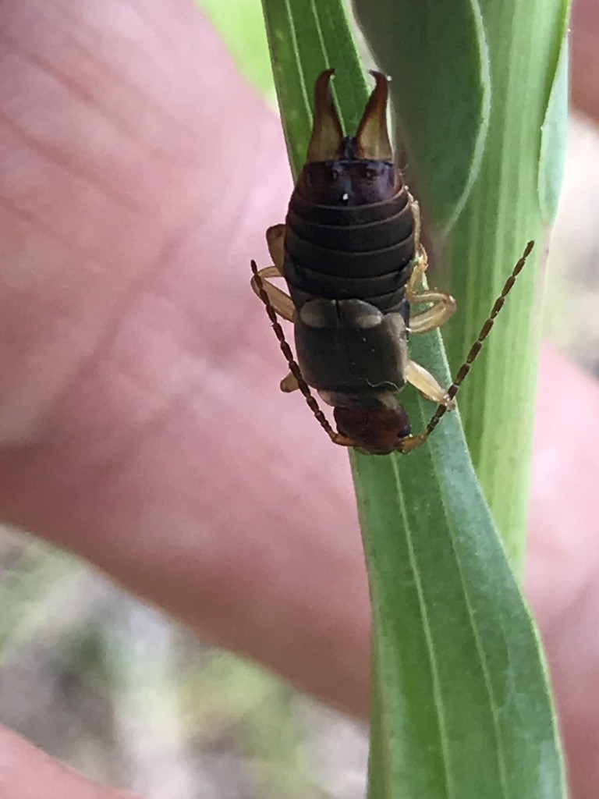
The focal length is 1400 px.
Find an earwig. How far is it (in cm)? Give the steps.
Pixel: (357, 284)
Edges: (331, 69), (376, 453)
Span in the image = √((376 − 331)² + (453 − 69)²) = 387 px
Physical span ≈ 1.2 cm
Distance = focal length × physical span / span in the image = 1400 × 1.2 / 387 = 4.3 cm
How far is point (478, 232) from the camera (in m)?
0.039
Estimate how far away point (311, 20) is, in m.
0.037
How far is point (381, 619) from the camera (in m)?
0.041
